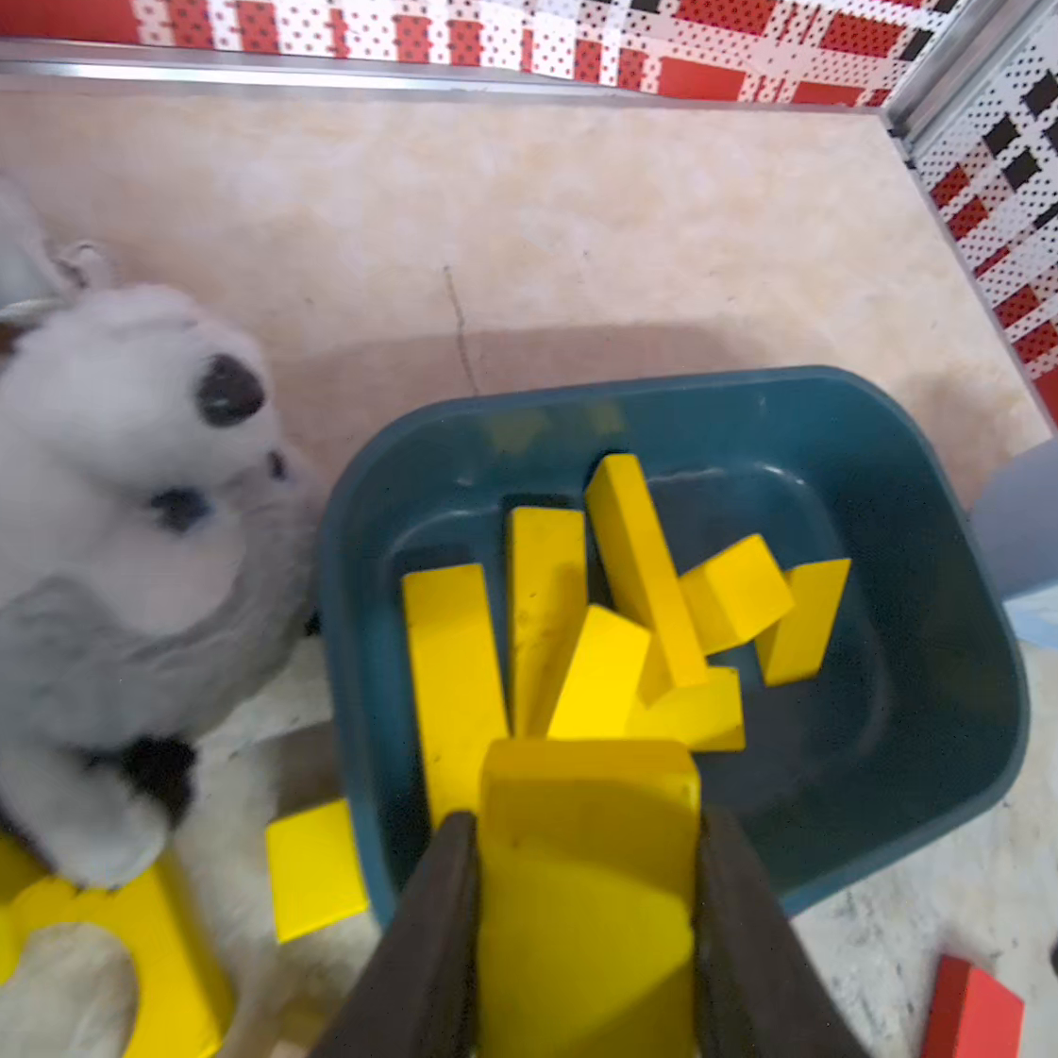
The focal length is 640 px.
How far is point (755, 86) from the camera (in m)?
0.461
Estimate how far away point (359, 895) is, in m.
0.182
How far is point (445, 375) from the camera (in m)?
0.283
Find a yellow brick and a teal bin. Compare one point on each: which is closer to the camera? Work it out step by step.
Yellow brick: pixel (589, 808), depth ≈ 7.7 cm
Teal bin: pixel (885, 748), depth ≈ 27.7 cm
Comparison: 7.7 < 27.7
Closer to the camera: yellow brick
